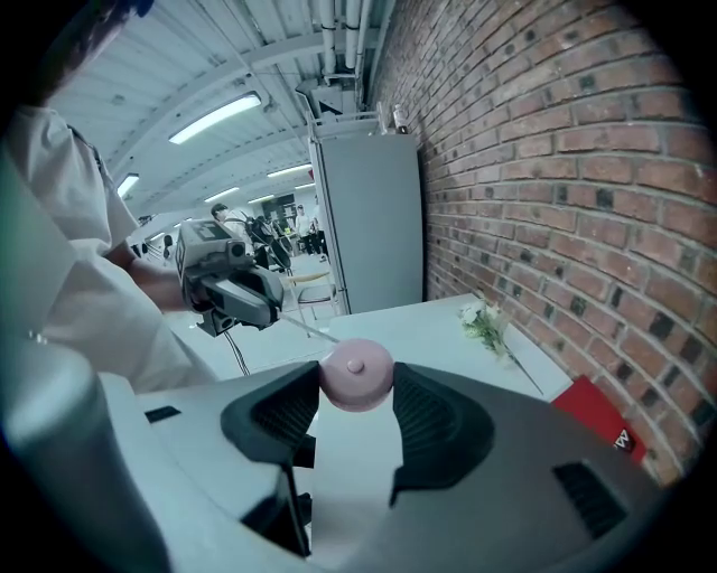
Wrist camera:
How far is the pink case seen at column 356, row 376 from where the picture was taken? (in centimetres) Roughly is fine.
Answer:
10 centimetres.
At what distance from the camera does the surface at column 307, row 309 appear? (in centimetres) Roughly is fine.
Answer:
216 centimetres.
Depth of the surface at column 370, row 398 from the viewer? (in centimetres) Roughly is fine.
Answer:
9 centimetres.
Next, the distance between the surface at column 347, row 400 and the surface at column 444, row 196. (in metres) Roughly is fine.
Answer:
0.91 metres.
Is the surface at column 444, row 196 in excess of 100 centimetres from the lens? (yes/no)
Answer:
No.
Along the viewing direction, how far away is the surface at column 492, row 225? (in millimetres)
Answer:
477 millimetres.
